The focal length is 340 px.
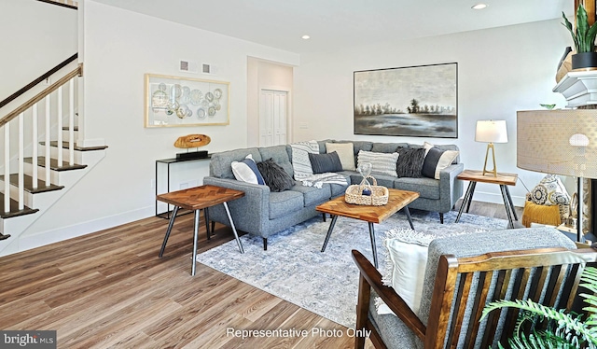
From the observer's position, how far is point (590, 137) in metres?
1.16

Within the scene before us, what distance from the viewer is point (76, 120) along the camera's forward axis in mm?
4613

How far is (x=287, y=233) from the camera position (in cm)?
383

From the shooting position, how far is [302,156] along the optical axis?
4855mm

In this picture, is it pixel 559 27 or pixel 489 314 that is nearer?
pixel 489 314

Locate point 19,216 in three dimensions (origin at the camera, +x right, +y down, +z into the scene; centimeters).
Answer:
(-270, 41, 333)

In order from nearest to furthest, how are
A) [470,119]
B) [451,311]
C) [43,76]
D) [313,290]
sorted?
[451,311], [313,290], [43,76], [470,119]

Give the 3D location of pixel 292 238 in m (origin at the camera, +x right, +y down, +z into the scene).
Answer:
(-0.06, 0.68, 3.69)

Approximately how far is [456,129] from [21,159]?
220 inches

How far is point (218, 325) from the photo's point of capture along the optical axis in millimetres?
2180

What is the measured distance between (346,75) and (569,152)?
565 centimetres

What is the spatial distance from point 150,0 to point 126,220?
8.52 ft

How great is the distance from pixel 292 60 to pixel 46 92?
4414 millimetres

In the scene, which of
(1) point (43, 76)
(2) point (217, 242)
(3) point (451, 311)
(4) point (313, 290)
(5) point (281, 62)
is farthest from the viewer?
(5) point (281, 62)

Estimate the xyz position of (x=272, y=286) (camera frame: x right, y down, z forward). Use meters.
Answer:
(-0.20, 0.86, 2.67)

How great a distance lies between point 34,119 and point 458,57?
18.4 feet

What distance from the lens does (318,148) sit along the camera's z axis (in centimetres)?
530

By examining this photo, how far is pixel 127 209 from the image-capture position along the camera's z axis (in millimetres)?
4340

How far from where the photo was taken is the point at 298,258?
315 cm

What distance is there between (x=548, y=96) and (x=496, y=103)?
2.06 ft

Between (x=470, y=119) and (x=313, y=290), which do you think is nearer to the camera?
(x=313, y=290)

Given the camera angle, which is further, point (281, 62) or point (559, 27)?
point (281, 62)

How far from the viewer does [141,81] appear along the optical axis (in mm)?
4344
